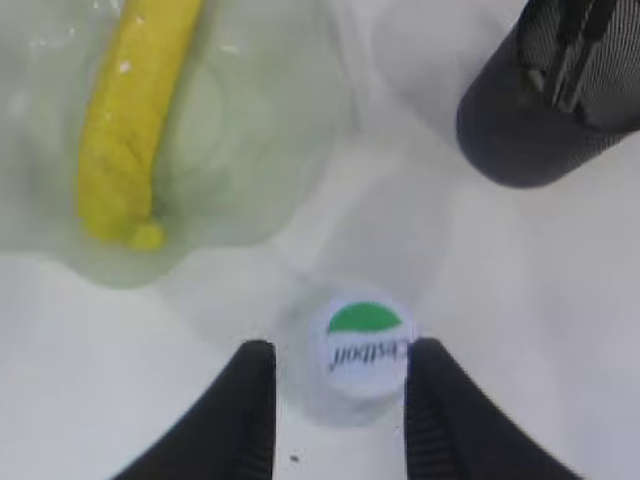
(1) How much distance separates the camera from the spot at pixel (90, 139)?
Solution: about 32.4 cm
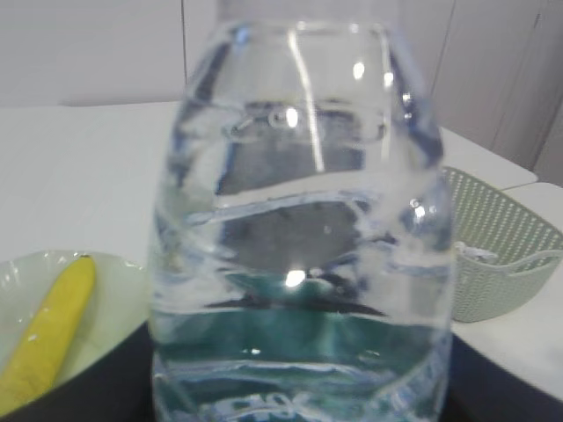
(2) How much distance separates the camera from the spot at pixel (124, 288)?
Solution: about 42.7 cm
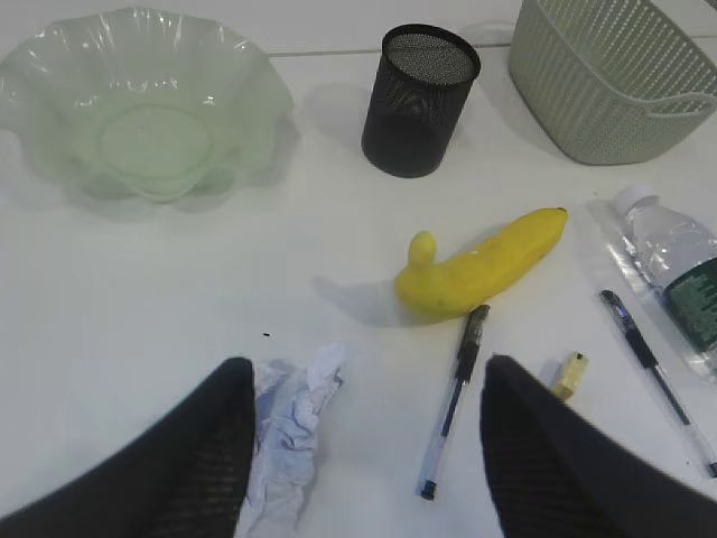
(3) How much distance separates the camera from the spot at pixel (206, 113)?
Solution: about 49.9 cm
